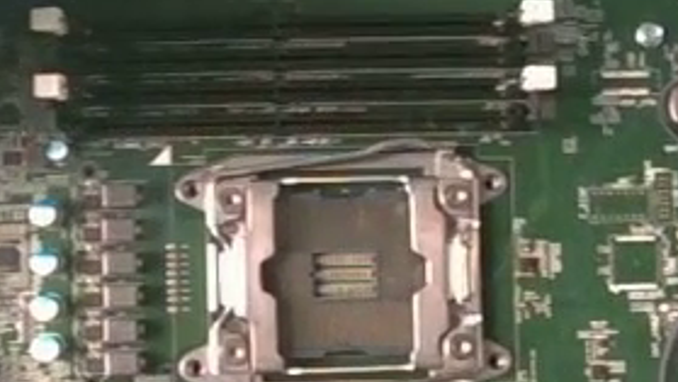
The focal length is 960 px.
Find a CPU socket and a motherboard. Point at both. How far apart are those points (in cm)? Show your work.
CPU socket: pixel (346, 259), depth ≈ 30.3 cm
Motherboard: pixel (280, 300), depth ≈ 30.2 cm
Difference across the image ≈ 2.4 cm
Depth difference = 30.3 - 30.2 = 0.1 cm
Distance = sqrt(difference across the image^2 + depth difference^2) = sqrt(2.4^2 + 0.1^2) = 2.4 cm
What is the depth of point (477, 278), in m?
0.30
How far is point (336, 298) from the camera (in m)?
0.30
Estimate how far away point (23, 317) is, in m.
0.30
